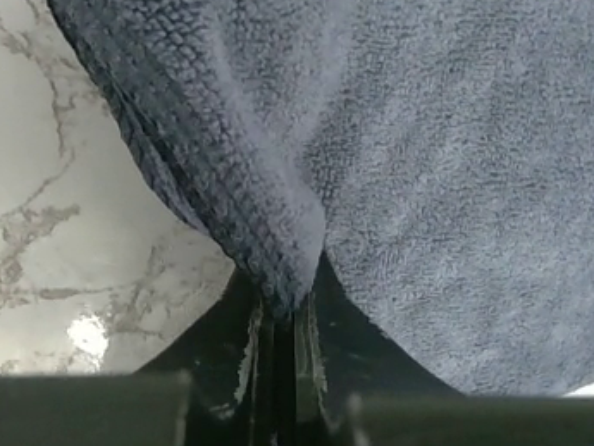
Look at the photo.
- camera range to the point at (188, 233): 0.140 m
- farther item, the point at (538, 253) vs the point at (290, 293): The point at (538, 253)
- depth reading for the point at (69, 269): 0.132 m
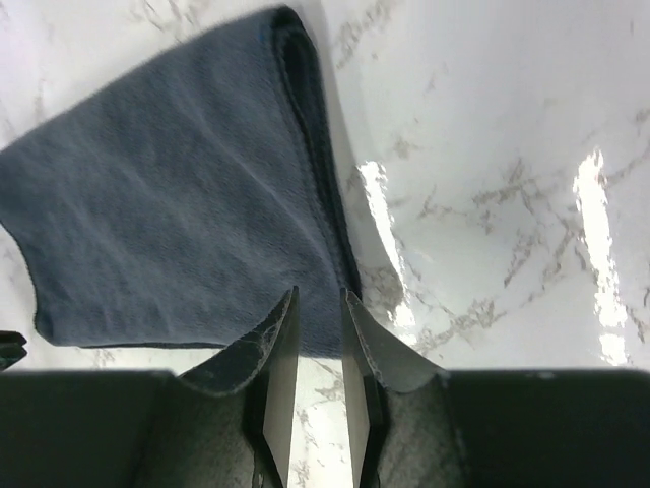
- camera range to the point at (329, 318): 0.196 m
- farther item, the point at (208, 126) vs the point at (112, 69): The point at (112, 69)
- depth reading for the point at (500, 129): 0.157 m
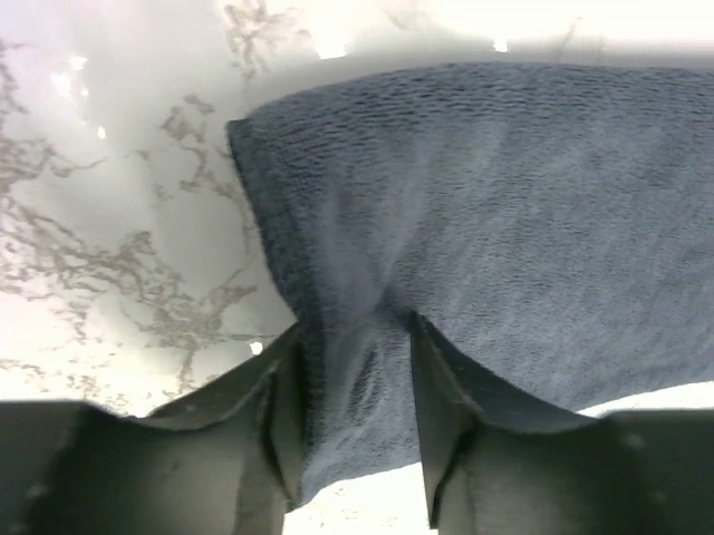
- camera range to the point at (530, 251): 0.153 m
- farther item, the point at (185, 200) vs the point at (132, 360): The point at (132, 360)
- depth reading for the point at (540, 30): 0.122 m
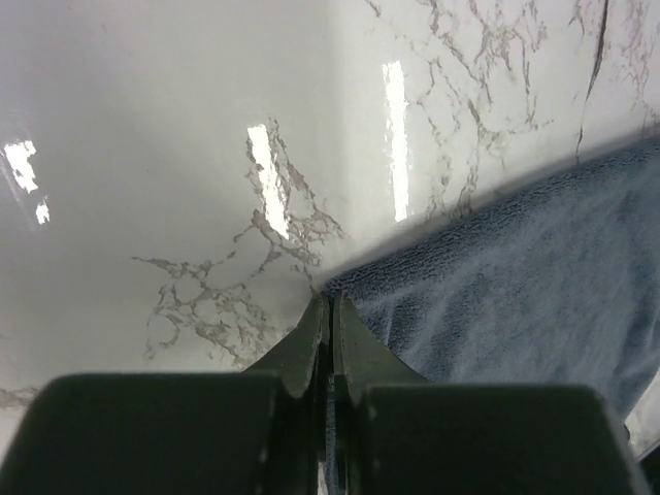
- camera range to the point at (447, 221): 0.170 m
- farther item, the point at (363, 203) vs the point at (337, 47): The point at (363, 203)
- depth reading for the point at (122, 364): 0.127 m
